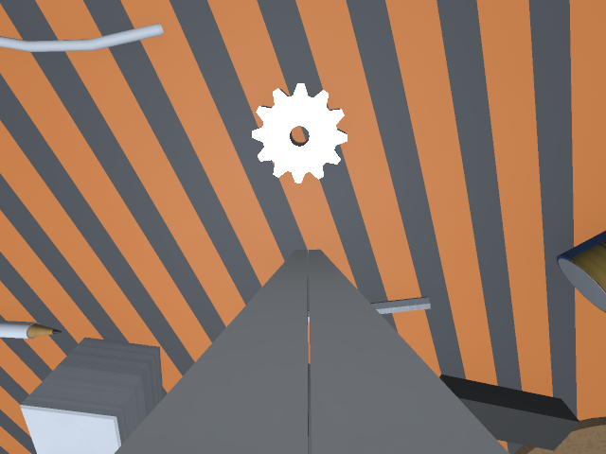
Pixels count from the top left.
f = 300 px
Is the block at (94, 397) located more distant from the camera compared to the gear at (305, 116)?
yep

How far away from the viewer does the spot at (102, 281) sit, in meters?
The depth is 0.136 meters.

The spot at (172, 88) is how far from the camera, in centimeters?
10.3 centimeters, roughly.

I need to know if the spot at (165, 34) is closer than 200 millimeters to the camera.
yep

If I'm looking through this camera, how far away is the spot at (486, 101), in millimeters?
Approximately 101 millimeters.

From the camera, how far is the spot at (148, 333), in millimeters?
About 147 millimeters.

